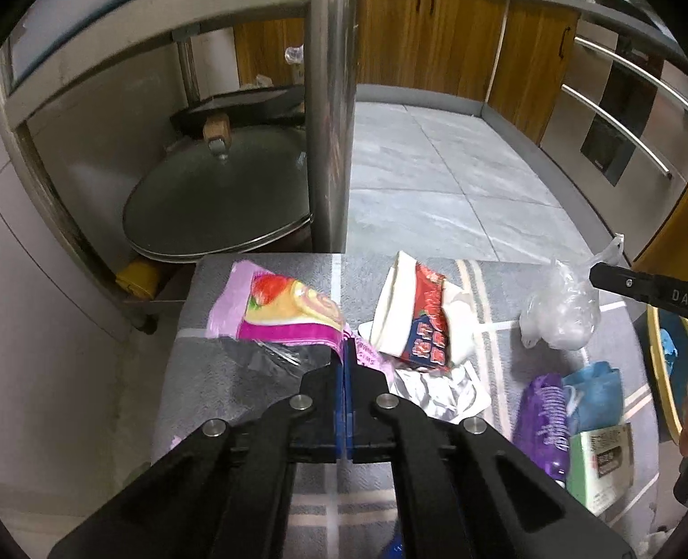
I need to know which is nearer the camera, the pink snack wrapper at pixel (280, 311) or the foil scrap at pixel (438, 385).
pink snack wrapper
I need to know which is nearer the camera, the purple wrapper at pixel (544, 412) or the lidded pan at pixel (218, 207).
purple wrapper
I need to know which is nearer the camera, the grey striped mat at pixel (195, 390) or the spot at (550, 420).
spot at (550, 420)
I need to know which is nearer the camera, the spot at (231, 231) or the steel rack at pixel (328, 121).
steel rack at pixel (328, 121)
